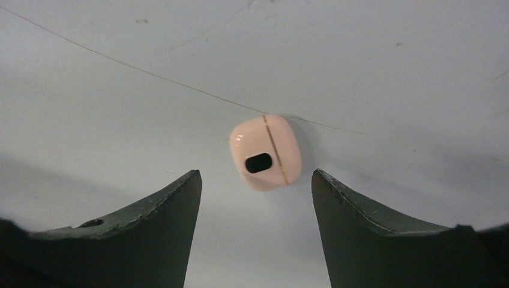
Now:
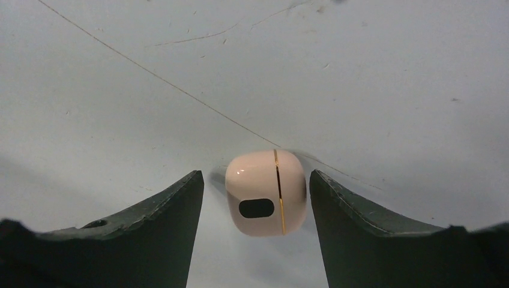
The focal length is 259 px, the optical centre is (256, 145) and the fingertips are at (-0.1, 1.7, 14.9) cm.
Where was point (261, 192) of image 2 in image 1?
[259, 149]
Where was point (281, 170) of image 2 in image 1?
[271, 128]
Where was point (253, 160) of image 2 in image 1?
[247, 125]
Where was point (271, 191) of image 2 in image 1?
[267, 146]
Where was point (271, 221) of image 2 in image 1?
[273, 173]
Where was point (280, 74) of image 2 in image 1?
[254, 55]
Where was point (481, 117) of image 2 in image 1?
[425, 53]
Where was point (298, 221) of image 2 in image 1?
[294, 168]
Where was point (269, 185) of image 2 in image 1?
[264, 142]
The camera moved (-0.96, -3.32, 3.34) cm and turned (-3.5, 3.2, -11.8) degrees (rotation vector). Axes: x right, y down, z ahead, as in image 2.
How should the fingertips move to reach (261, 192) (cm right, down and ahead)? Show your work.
Match in image 1: (259, 149)
Lens distortion: small
Without the rotation = (259, 149) rotated by (3.5, -3.2, 11.8) degrees = (245, 132)
Shift in y = 132 - 192 = -60 px
Pixels from centre = 132 - 145 = -13 px
Depth = (focal length * move down - pixels from centre * move ahead) / shift = (259 * (-3.32) - (-13) * 3.34) / (-60) = (-859.88 - (-43.42)) / (-60) = -816.46 / (-60) = 13.6 cm
Right of the camera = (x - centre x) * depth / focal length = (261 - 256) * 13.6 / 259 = 0.3 cm
Down from the camera = (y - centre y) * depth / focal length = (192 - 145) * 13.6 / 259 = 2.5 cm
Offset = (right, down, depth) - fingertips = (0.3, 2.5, 13.6) - (-0.1, 1.7, 14.9) = (0.4, 0.8, -1.3) cm
Between the fingers? yes
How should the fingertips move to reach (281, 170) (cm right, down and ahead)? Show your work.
Match in image 1: (271, 128)
Lens distortion: small
Without the rotation = (271, 128) rotated by (3.5, -3.2, 11.8) degrees = (261, 114)
Shift in y = 114 - 170 = -56 px
Pixels from centre = 114 - 145 = -31 px
Depth = (focal length * move down - pixels from centre * move ahead) / shift = (259 * (-3.32) - (-31) * 3.34) / (-56) = (-859.88 - (-103.54)) / (-56) = -756.34 / (-56) = 13.5 cm
Right of the camera = (x - centre x) * depth / focal length = (281 - 256) * 13.5 / 259 = 1.3 cm
Down from the camera = (y - centre y) * depth / focal length = (170 - 145) * 13.5 / 259 = 1.3 cm
Offset = (right, down, depth) - fingertips = (1.3, 1.3, 13.5) - (-0.1, 1.7, 14.9) = (1.4, -0.4, -1.4) cm
Between the fingers? maybe
